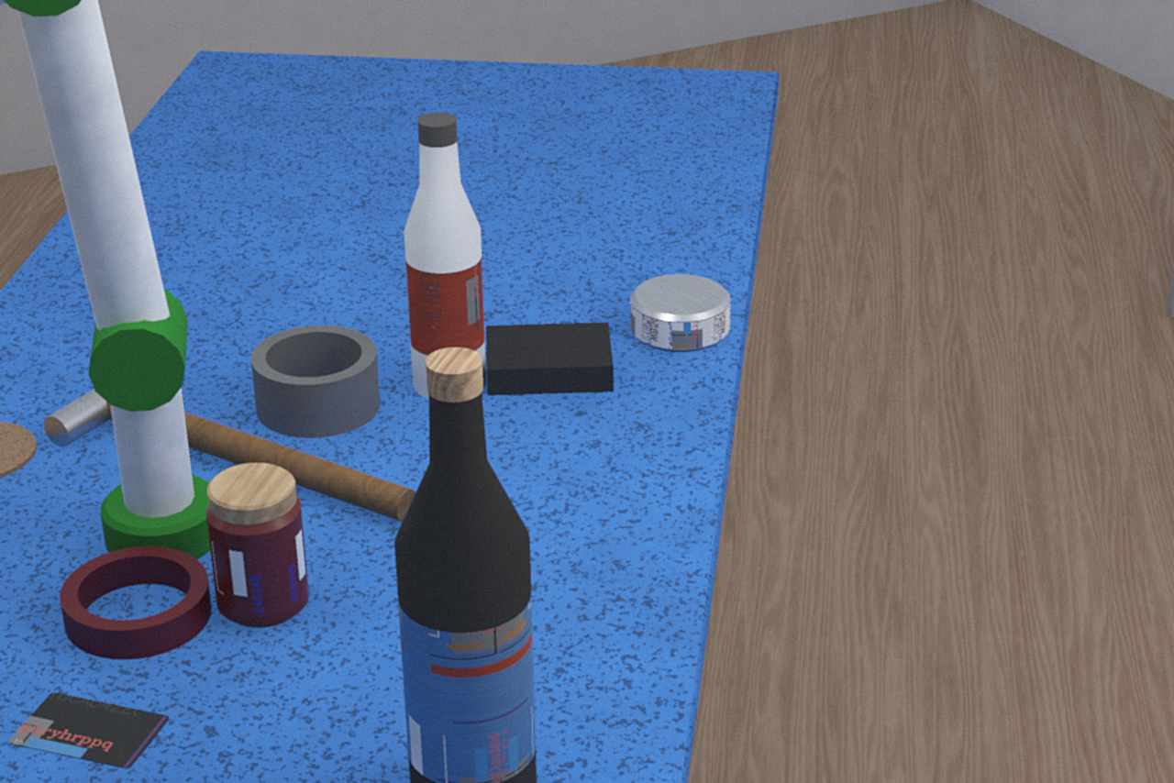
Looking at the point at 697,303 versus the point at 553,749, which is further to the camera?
the point at 697,303

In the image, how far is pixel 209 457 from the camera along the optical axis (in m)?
1.606

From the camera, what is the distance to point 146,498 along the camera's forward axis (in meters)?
1.461

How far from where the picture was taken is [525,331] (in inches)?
68.07

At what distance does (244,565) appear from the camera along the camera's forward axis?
1.380 m

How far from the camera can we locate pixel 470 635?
3.781ft

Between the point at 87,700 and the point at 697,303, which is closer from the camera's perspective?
the point at 87,700

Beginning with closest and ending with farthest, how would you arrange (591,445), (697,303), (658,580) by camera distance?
1. (658,580)
2. (591,445)
3. (697,303)

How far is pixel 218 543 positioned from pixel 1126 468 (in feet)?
6.211

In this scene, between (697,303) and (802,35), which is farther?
(802,35)

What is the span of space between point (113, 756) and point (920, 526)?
1.729 metres

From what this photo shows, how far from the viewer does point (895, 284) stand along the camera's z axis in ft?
11.462

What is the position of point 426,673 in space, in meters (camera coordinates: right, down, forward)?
(-0.091, 0.159, 1.173)

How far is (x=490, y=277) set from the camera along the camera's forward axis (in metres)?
1.875

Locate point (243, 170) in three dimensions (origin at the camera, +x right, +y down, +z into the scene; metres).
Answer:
(-0.345, -0.221, 2.090)

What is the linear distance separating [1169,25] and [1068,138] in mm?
361

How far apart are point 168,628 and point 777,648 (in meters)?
1.344

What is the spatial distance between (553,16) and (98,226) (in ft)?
9.975

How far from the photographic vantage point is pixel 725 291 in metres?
1.773

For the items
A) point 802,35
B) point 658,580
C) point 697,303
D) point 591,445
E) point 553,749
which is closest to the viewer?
point 553,749

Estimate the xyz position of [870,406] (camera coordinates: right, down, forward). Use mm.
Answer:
(428, 23, 3138)

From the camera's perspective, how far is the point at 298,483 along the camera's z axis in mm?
1556

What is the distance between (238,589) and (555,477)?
0.288m
